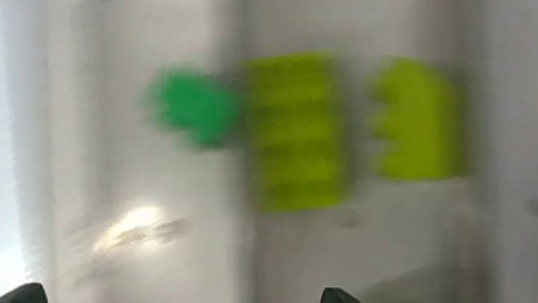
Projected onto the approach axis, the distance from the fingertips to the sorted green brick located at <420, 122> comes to 3.6 inches.
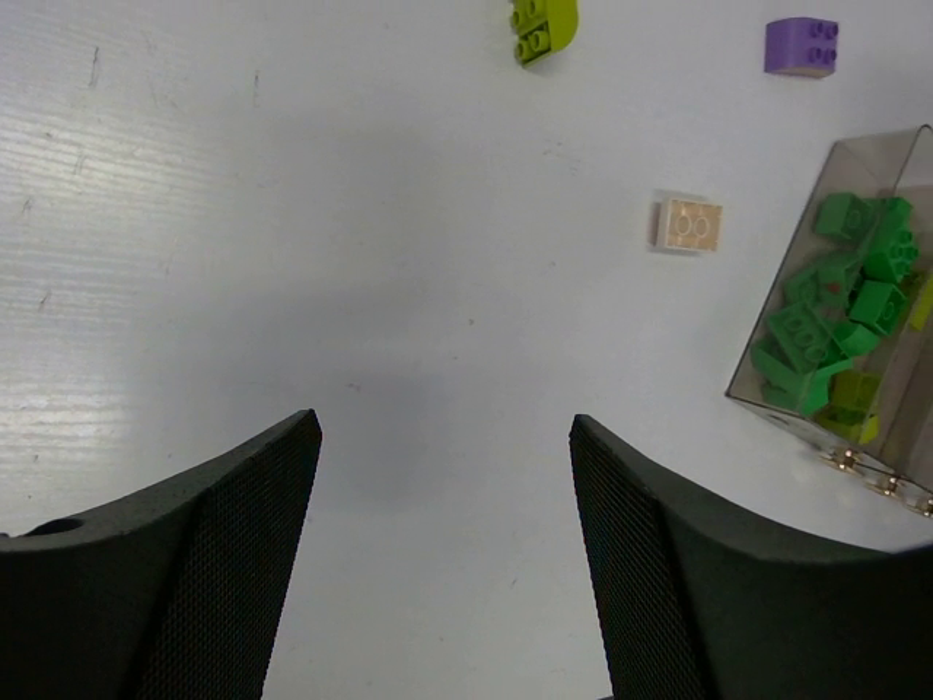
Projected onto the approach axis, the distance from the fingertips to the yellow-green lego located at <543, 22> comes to 9.2 inches.
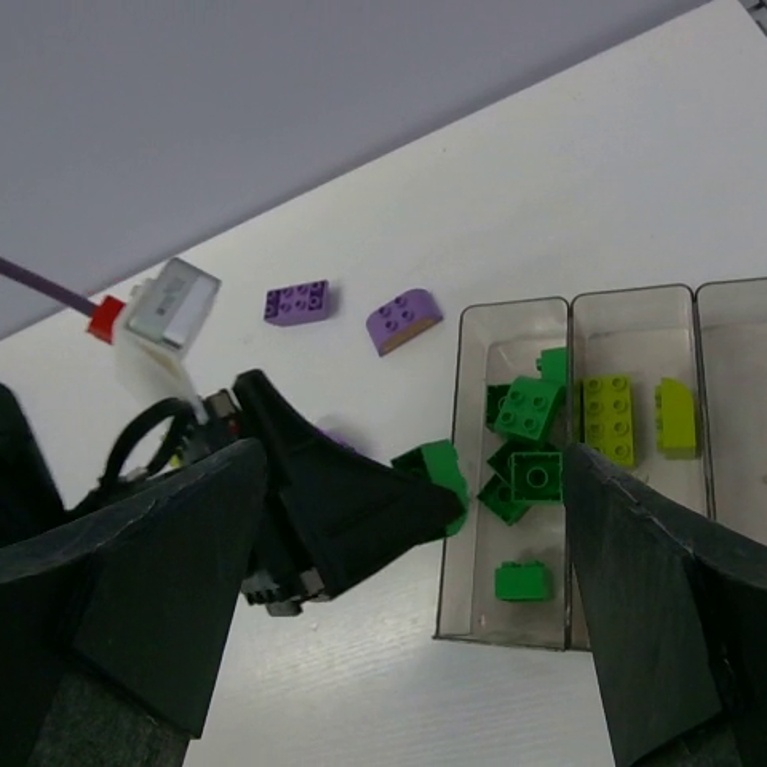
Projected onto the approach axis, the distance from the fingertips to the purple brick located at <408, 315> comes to 11.5 inches.
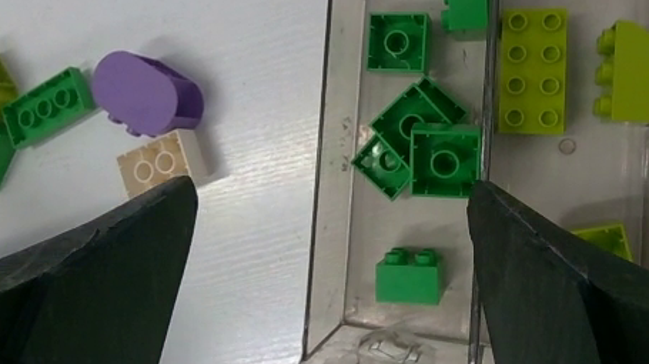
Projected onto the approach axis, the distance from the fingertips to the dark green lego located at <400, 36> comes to 5.9 inches.
